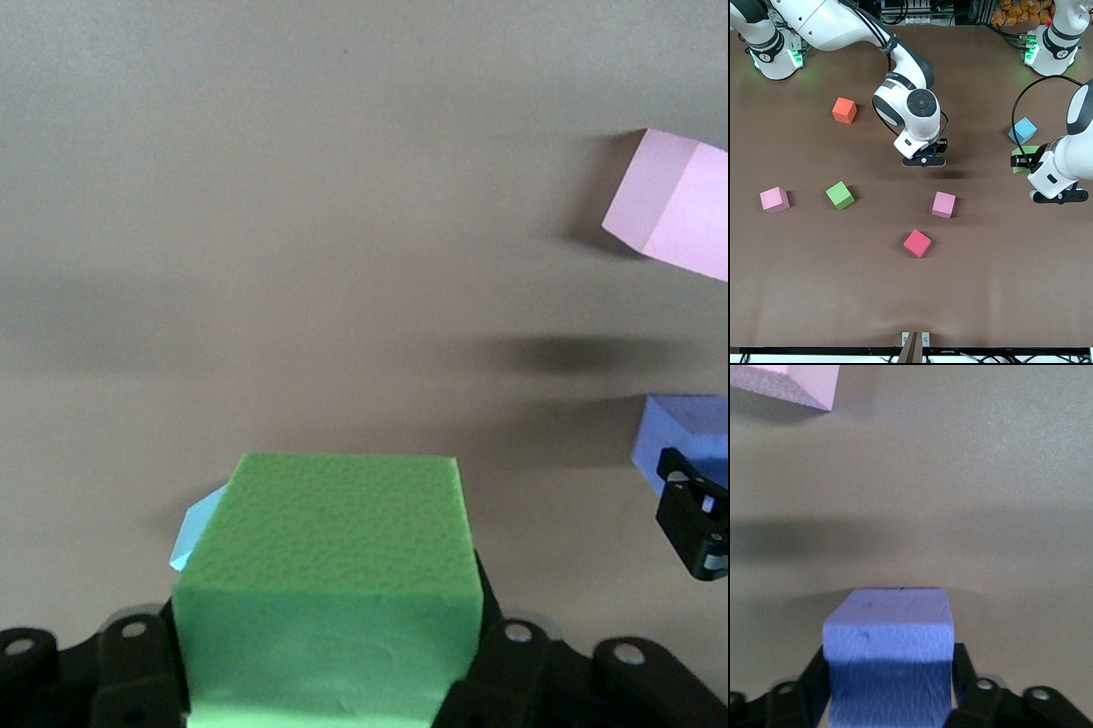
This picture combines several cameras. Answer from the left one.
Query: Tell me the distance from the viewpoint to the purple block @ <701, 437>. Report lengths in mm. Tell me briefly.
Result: Relative to the camera, the purple block @ <701, 437> sits at a depth of 384 millimetres.
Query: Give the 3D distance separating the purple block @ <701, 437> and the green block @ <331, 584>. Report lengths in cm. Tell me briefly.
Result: Measured point to point, the purple block @ <701, 437> and the green block @ <331, 584> are 35.4 centimetres apart.
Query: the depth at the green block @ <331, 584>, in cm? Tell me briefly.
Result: In this image, the depth of the green block @ <331, 584> is roughly 11.6 centimetres.
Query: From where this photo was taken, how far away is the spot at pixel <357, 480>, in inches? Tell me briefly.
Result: Seen from the camera, the spot at pixel <357, 480> lies at a depth of 6.0 inches.
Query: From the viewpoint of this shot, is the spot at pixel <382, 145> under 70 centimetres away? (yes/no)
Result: Yes
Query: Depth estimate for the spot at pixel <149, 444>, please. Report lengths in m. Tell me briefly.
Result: From the lens, the spot at pixel <149, 444> is about 0.443 metres away.
